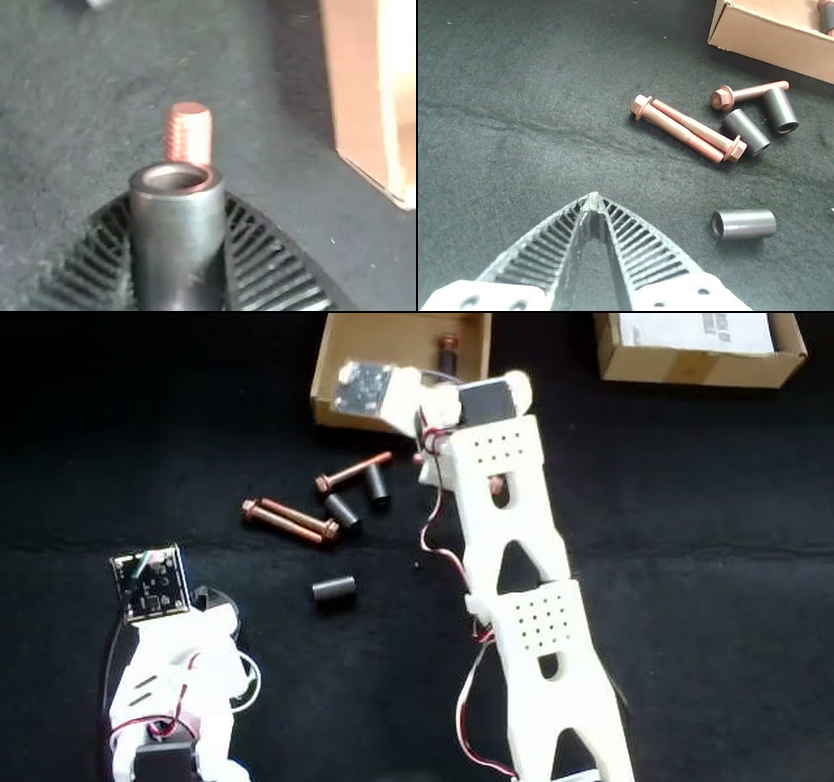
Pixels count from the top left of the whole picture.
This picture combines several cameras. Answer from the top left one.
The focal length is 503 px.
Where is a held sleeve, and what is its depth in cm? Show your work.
Location: (176, 271)
Edges: (132, 262), (223, 260)
Span in pixels = √((223 - 132)² + (262 - 260)²) = 91 px
Actual span ≈ 1.9 cm
Depth = focal length × actual span / span in pixels = 503 × 1.9 / 91 = 10.5 cm
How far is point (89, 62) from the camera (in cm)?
18.6
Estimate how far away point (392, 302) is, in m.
0.261
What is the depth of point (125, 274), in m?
0.101
